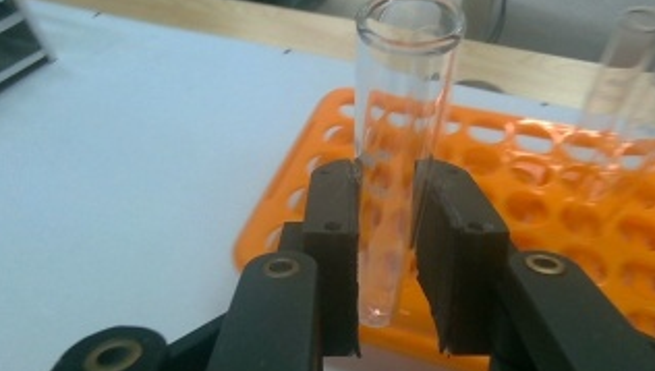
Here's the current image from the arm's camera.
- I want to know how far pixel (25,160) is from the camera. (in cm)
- Estimated at 30.1 cm.
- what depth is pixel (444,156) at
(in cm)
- That's 21.0 cm.
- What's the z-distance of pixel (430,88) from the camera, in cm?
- Maybe 7.1 cm.
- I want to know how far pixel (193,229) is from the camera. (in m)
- Its depth is about 0.253 m.
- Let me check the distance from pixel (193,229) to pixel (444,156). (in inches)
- roughly 5.5 in
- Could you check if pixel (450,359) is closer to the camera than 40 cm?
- yep
